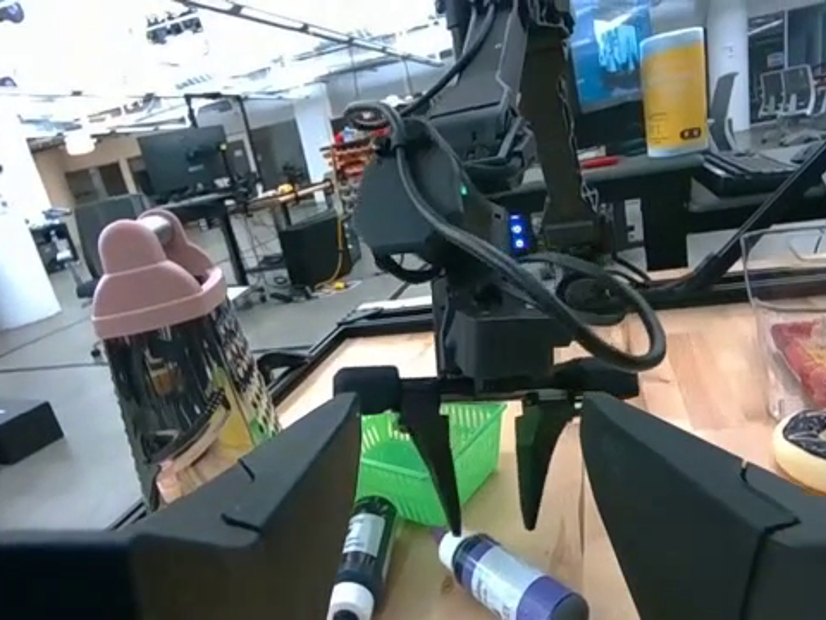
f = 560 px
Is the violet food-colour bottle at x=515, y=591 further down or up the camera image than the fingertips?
down
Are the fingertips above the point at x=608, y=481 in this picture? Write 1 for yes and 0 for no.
1
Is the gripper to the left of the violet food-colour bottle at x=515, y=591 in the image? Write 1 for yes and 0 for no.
1
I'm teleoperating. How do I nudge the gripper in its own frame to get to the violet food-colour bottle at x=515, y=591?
right by 3.9 cm, down by 18.6 cm and forward by 13.4 cm
